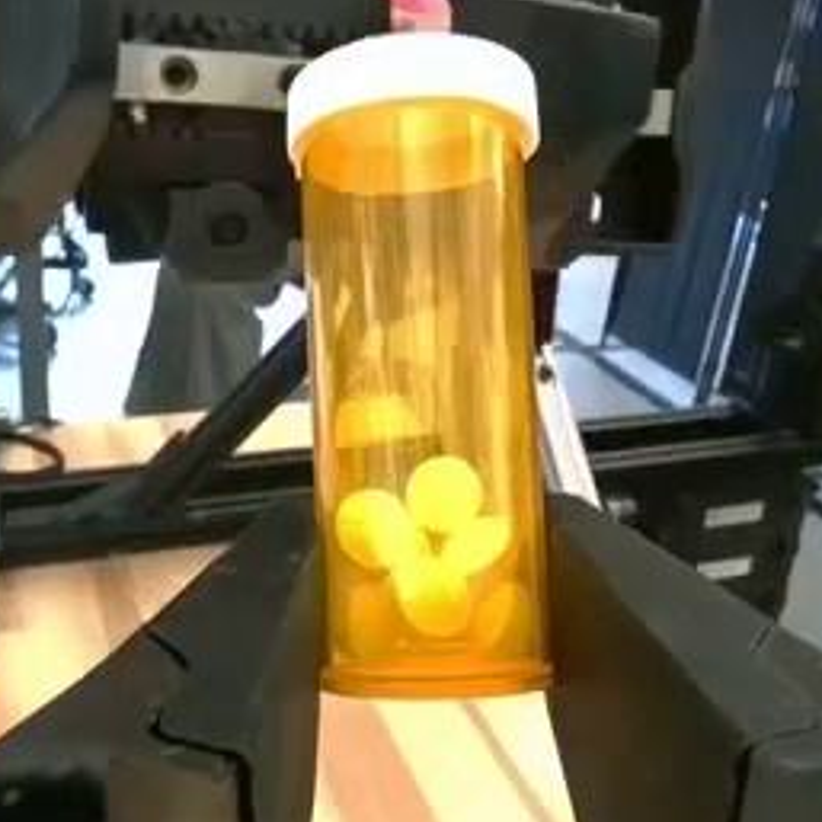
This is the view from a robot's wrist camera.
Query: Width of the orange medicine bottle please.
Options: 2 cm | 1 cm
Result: 2 cm
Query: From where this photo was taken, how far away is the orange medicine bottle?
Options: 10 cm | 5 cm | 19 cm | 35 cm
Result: 10 cm
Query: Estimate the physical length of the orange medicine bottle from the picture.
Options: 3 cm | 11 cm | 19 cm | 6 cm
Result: 6 cm
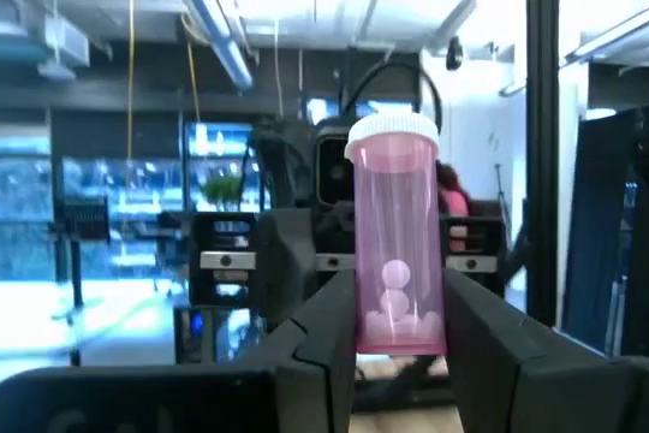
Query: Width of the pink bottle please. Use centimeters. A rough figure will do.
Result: 2 cm
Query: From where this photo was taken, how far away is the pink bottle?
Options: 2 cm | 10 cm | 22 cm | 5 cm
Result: 10 cm
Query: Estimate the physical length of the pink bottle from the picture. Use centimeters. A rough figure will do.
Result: 6 cm
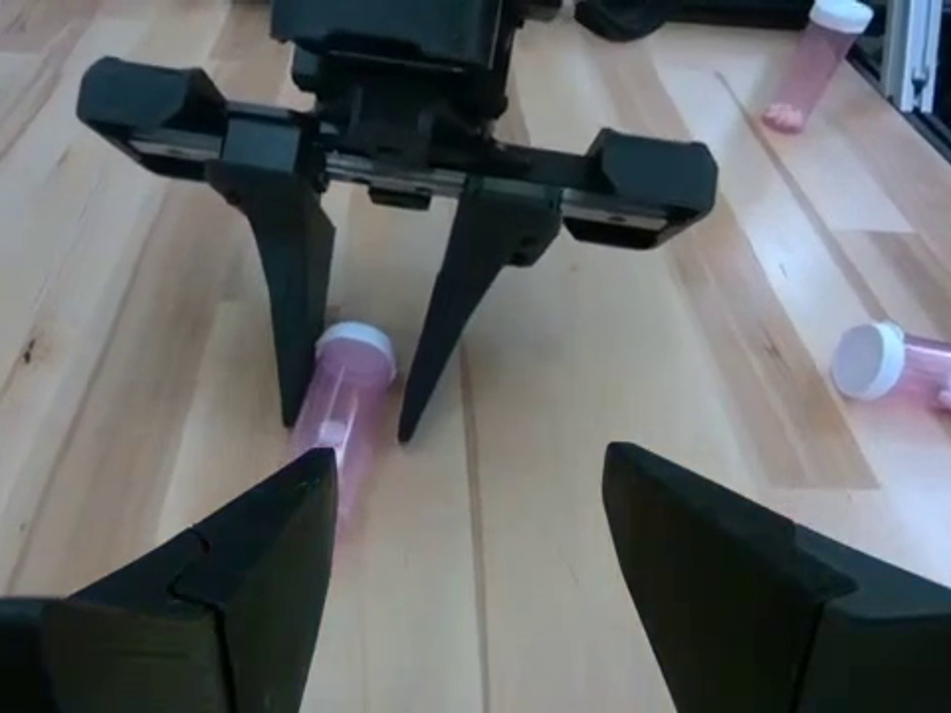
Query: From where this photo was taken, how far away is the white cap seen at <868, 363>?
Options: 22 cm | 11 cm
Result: 22 cm
